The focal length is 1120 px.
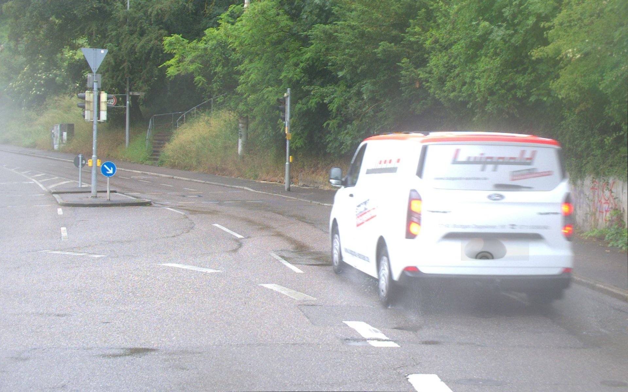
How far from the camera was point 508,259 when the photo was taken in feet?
36.1

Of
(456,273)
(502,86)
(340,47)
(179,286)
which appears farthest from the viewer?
(340,47)

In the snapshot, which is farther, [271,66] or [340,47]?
[271,66]

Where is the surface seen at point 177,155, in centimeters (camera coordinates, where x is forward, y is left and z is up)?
(4905, 589, 159)

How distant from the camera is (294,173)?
40794mm

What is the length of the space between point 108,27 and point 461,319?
1823 inches

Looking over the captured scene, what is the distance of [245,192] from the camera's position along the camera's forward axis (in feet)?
121

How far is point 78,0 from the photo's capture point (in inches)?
2153

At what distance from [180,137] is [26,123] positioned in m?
19.2

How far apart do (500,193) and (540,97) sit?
1226 centimetres

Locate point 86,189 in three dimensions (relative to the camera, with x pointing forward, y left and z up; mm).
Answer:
(35532, 7146, 85)

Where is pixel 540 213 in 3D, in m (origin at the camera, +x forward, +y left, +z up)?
(11.00, -2.24, -0.21)

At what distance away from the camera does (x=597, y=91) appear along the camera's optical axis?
19.7 m

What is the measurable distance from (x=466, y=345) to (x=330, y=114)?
28.1 meters

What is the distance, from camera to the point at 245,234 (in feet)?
72.8

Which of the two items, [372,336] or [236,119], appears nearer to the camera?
[372,336]

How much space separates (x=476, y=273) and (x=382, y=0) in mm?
18072

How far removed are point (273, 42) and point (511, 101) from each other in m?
17.8

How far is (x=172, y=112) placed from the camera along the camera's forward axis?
5887 cm

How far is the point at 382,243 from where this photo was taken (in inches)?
511

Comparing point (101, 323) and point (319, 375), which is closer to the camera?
point (319, 375)

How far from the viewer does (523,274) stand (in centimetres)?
1101

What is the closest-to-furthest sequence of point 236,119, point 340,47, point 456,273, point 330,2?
point 456,273 < point 340,47 < point 330,2 < point 236,119
